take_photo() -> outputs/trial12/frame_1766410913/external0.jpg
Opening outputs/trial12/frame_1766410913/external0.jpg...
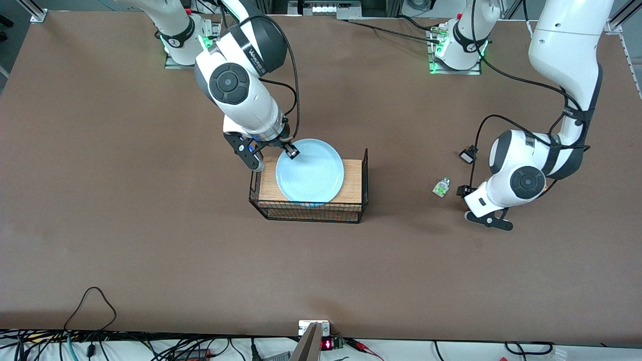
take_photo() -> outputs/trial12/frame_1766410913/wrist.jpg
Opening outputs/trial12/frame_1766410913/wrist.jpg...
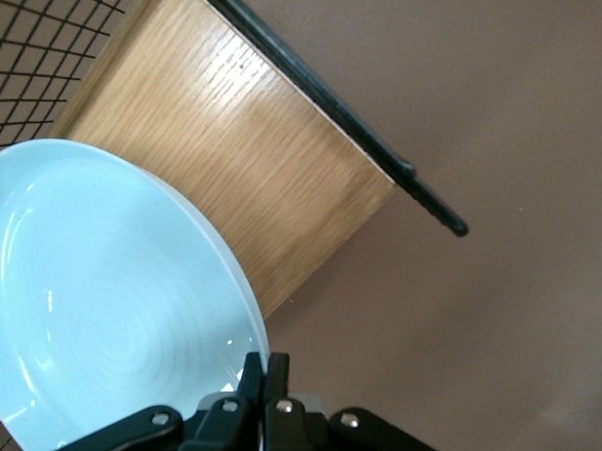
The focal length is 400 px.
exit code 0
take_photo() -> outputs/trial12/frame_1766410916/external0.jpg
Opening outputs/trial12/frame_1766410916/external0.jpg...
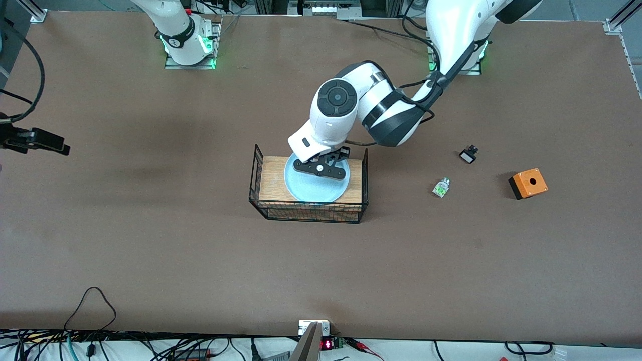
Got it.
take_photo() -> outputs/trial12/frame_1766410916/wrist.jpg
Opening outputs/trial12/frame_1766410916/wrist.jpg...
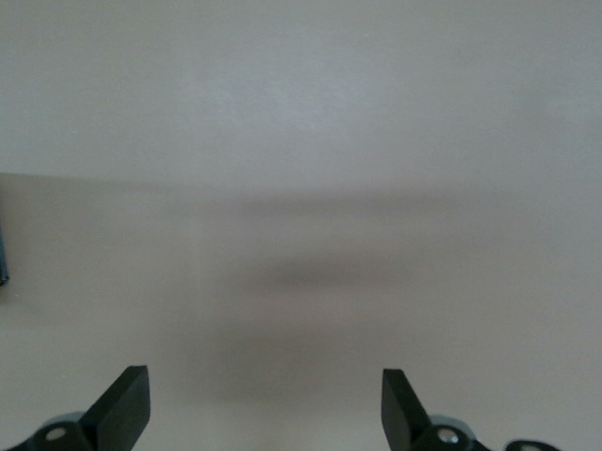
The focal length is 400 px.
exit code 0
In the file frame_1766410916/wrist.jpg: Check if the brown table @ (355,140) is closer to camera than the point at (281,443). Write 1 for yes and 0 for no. 1
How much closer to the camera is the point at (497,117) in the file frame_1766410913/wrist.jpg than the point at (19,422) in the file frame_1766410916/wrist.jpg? 250 millimetres.
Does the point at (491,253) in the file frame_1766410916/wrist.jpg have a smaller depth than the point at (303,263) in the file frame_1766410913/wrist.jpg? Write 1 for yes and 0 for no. 0
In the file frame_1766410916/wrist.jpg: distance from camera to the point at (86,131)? About 510 millimetres.
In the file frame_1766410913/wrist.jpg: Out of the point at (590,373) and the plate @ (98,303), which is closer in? The plate @ (98,303).
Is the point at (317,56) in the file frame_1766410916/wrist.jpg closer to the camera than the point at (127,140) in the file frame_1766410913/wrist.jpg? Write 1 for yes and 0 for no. 0
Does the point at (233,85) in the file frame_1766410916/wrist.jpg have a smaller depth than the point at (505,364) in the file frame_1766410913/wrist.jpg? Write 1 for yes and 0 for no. 0
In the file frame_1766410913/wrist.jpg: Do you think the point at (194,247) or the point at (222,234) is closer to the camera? The point at (194,247).
